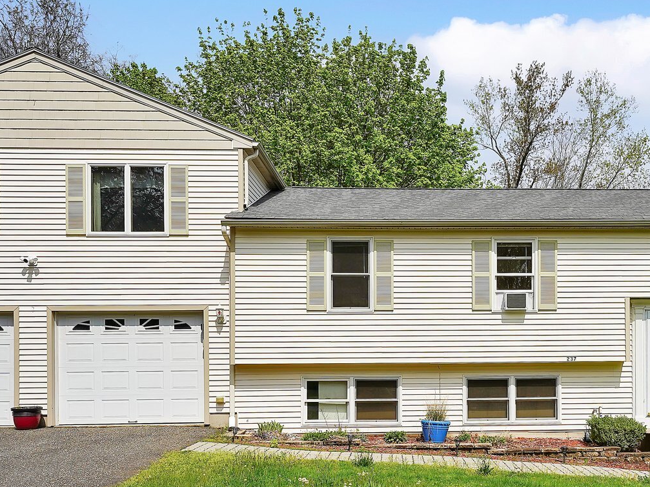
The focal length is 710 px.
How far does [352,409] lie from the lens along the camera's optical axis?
46.8ft

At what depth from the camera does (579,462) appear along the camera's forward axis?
39.4ft

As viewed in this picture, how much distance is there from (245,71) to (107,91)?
1663 centimetres

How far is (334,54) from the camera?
29.9m

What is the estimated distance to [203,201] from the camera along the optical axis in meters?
15.2

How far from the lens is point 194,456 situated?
1142cm

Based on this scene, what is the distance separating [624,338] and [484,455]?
393 cm

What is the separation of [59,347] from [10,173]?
3.68 m

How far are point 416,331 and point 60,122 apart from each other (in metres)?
8.49

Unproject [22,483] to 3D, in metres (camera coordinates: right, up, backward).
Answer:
(-4.03, -3.27, -10.02)

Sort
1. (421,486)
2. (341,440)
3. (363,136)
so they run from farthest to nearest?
(363,136) → (341,440) → (421,486)

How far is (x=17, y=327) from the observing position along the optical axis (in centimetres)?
1523

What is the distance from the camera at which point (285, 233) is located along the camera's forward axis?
14475 millimetres

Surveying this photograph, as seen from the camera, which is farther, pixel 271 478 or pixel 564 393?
pixel 564 393

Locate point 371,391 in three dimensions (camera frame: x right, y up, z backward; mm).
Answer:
(966, -3031, -14278)

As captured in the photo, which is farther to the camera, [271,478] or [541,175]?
[541,175]

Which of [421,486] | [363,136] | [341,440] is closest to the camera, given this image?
[421,486]

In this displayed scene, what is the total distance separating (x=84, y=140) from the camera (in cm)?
1558

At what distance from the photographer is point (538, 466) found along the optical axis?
11.3 meters

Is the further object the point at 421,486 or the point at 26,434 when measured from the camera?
the point at 26,434

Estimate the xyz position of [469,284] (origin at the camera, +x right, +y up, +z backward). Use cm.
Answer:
(294, -84, -1403)

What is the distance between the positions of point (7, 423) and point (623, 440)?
12357 mm

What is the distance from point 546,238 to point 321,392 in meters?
5.58
